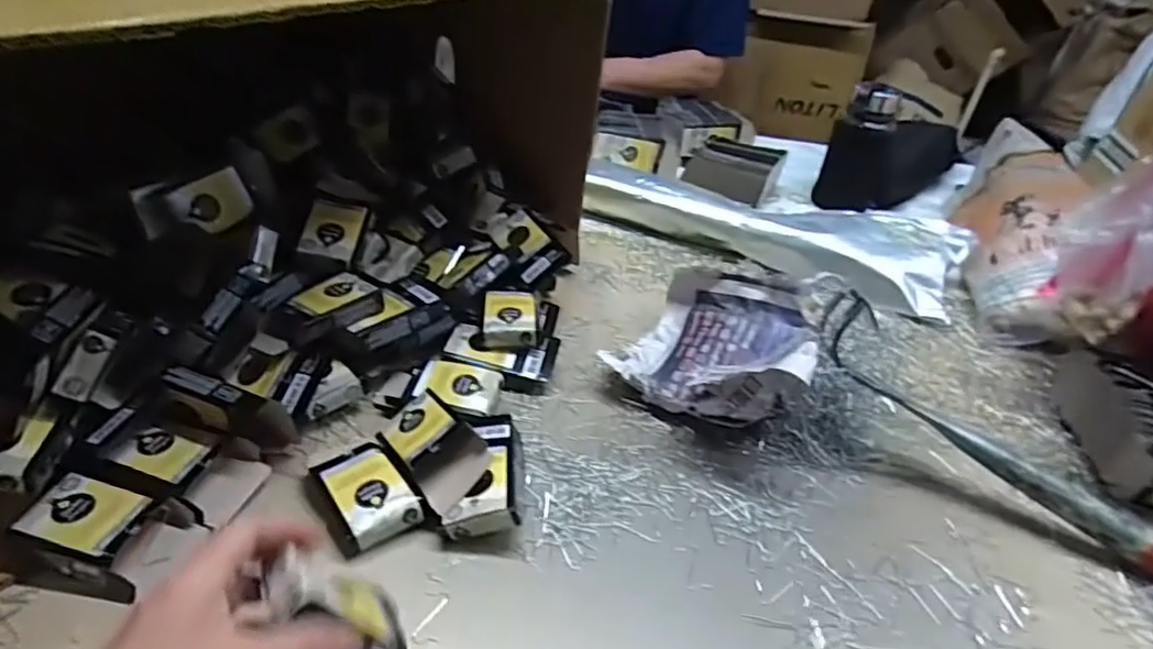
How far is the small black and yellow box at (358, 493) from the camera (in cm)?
46.2
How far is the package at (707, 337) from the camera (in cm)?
60.3
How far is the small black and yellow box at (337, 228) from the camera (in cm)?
58.0
